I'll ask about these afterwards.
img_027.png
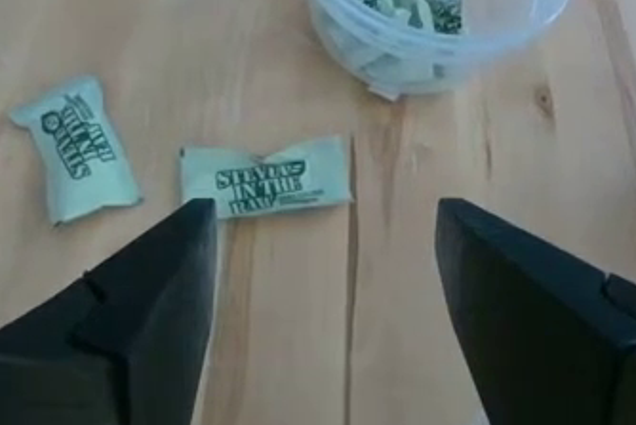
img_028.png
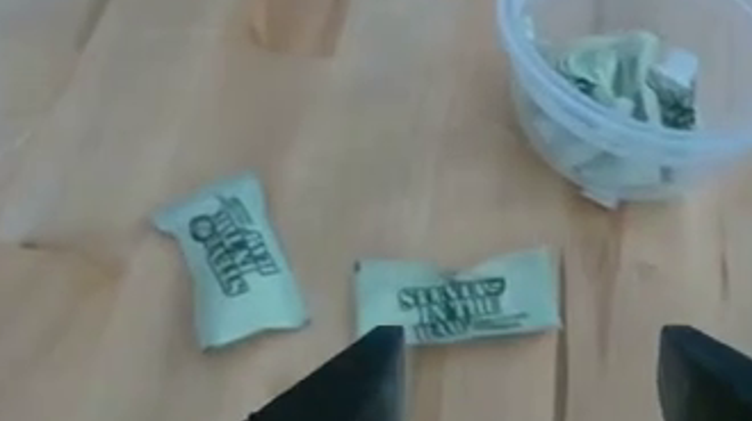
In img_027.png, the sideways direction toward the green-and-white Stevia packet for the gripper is left.
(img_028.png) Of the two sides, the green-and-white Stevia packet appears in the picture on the left.
